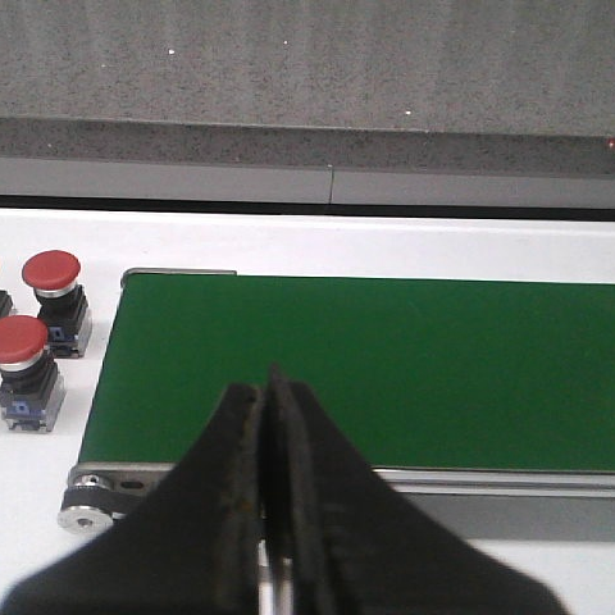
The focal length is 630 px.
Q: Hey, how wide's the red button @ 53,269?
Options: 1.7 cm | 5.6 cm | 3.8 cm | 2.5 cm
A: 3.8 cm
Q: Calculate the distance from the red button @ 53,269 to the green conveyor belt @ 437,372.
Options: 17.0 cm | 26.2 cm
A: 26.2 cm
Q: Work out how far the red button @ 53,269 is from the camera's viewpoint.
Options: 43.1 cm | 23.0 cm
A: 43.1 cm
